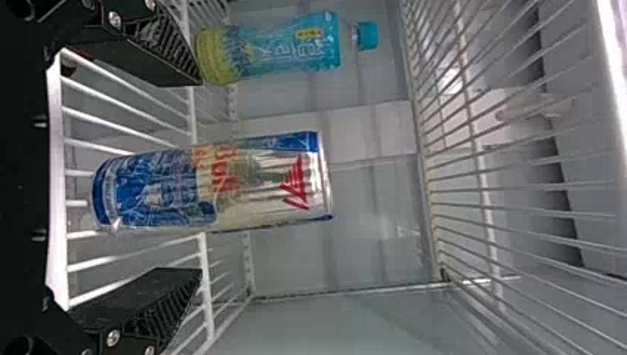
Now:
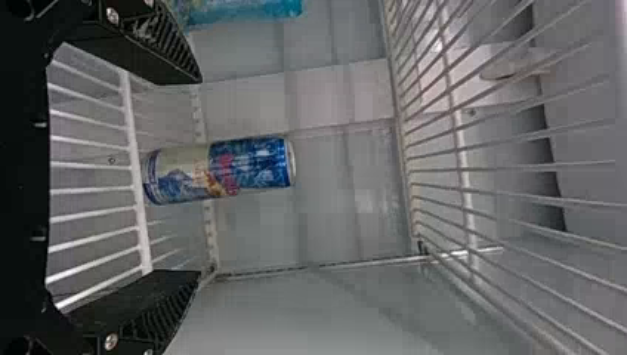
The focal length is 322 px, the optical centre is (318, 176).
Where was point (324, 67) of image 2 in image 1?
[353, 107]
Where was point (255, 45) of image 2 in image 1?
[290, 86]
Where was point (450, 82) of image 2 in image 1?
[472, 129]
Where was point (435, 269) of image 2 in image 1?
[457, 295]
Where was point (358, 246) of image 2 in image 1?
[384, 272]
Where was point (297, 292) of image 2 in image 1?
[332, 314]
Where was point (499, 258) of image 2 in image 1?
[518, 285]
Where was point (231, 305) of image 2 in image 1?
[272, 324]
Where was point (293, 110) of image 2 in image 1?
[325, 145]
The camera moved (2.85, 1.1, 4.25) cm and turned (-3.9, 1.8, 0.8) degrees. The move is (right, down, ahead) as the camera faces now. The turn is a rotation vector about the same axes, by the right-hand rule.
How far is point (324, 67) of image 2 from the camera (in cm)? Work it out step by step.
In image 1: (353, 107)
Lens distortion: small
Corrected for the turn = (353, 107) rotated by (3.9, -1.8, -0.8) degrees = (342, 84)
Shift in x = 342 − 324 = 18 px
Pixels from centre = 342 − 318 = 24 px
Depth = (focal length × move right − pixels from centre × move ahead) ÷ shift = (322 × 2.85 − 24 × 4.25) ÷ 18 = (917.7 − 102) ÷ 18 = 815.7 ÷ 18 = 45.3 cm
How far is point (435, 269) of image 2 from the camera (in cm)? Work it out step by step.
In image 1: (457, 295)
Lens distortion: small
Corrected for the turn = (457, 295) rotated by (3.9, -1.8, -0.8) degrees = (444, 268)
Shift in x = 444 − 435 = 9 px, too small to triangulate
Depth by eye ≈ 37.2 cm
